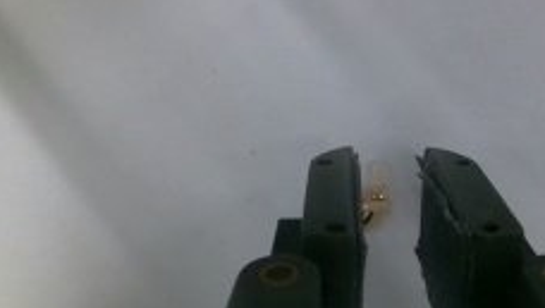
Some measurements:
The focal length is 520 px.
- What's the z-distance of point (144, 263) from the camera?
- approximately 0.133 m
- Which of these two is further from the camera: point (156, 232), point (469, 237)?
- point (156, 232)
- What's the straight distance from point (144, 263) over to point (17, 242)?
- approximately 0.034 m
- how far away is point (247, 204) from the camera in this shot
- approximately 0.127 m
